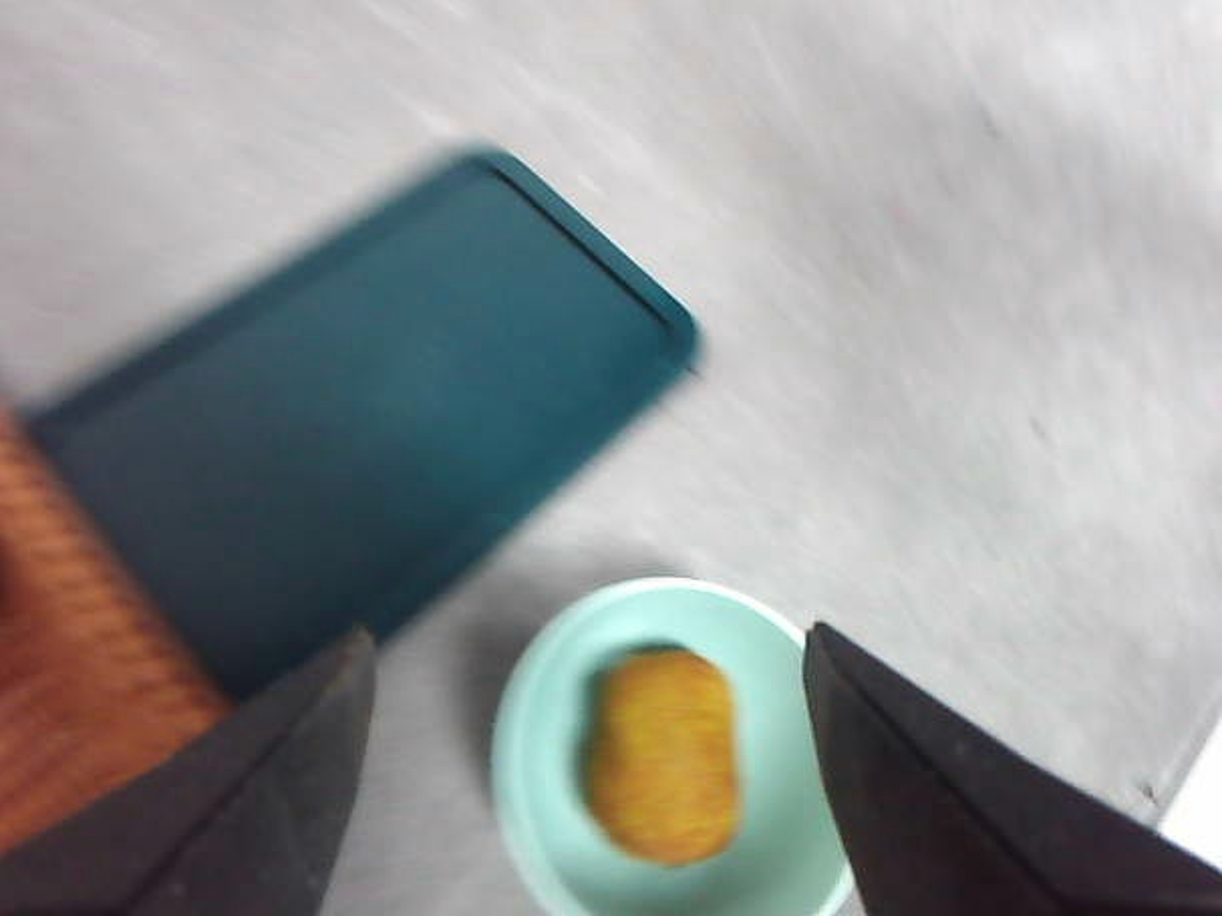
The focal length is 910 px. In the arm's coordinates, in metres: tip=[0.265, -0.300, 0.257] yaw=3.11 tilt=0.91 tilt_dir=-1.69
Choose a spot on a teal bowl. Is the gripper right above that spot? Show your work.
Teal bowl: at (786, 866)
Spot straight below the gripper: (525, 864)
Gap right in the picture ≈ 0.086 m
Gap up in the picture ≈ -0.003 m
Picture right, in the arm's axes = (cos(yaw), sin(yaw)) = (cos(3.11), sin(3.11)) = (-1.000, 0.032)
Picture up, in the arm's axes = (-sin(yaw), cos(yaw)) = (-0.032, -1.000)
Move = gap right × picture right + gap up × picture up = 0.086 × (-1.000, 0.032) + (-0.003) × (-0.032, -1.000) = (-0.086, 0.006) m
New position = tip + move = (0.265, -0.300) + (-0.086, 0.006) = (0.179, -0.294) m
Length of the move = √((-0.086)² + 0.006²) = 0.086 m
Lined up (within 0.02 m)? 0.086 ≥ 0.02, so no
